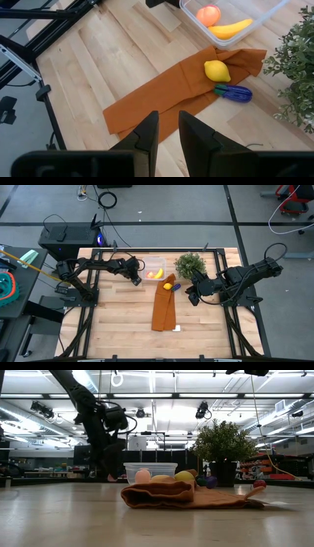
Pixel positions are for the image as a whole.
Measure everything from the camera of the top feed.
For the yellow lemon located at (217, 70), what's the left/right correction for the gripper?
Close to 120 millimetres right.
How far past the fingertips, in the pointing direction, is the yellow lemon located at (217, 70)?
232 millimetres more.
